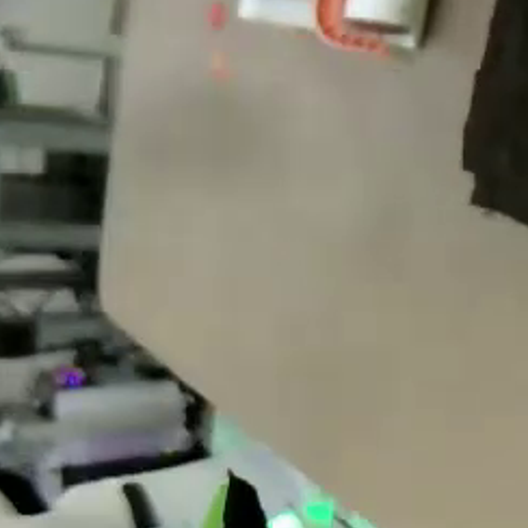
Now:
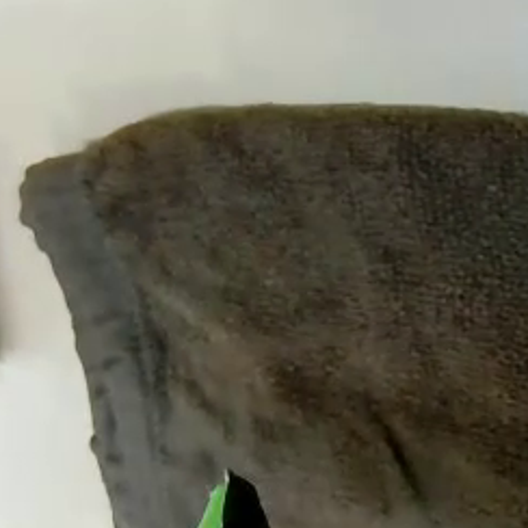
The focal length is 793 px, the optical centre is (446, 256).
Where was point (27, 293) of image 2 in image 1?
[461, 5]
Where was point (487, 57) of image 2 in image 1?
out of view
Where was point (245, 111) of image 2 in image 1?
out of view
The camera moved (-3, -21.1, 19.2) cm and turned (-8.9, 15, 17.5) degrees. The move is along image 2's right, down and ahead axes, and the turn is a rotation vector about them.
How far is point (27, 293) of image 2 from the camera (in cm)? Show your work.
In image 1: (461, 5)
Lens distortion: too large to triangulate
Depth by eye ~ 22.9 cm
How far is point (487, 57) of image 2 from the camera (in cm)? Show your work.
In image 1: out of view, so can't triangulate
Depth by eye ~ 14.2 cm
